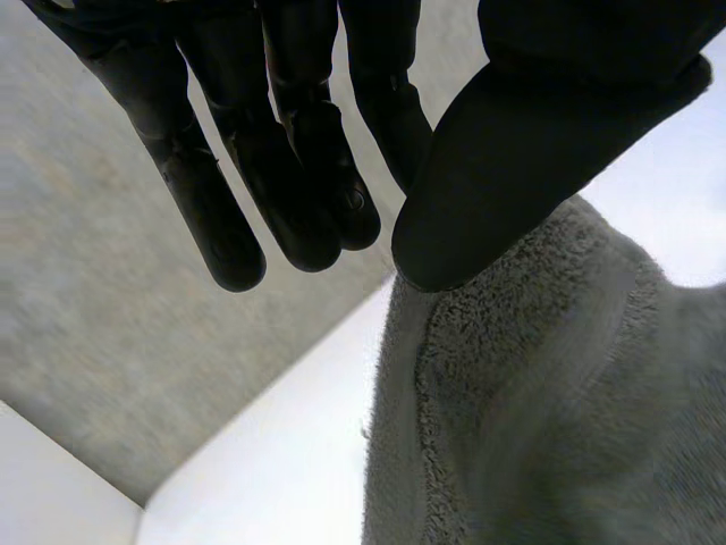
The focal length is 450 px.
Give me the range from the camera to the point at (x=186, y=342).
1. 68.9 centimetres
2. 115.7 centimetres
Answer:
1
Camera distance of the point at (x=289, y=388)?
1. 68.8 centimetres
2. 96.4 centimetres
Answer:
1
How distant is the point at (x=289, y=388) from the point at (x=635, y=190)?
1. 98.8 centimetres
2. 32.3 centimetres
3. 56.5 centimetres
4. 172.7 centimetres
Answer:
3
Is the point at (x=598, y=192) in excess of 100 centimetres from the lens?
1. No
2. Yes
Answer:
1
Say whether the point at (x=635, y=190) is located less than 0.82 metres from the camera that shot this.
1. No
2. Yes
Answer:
2
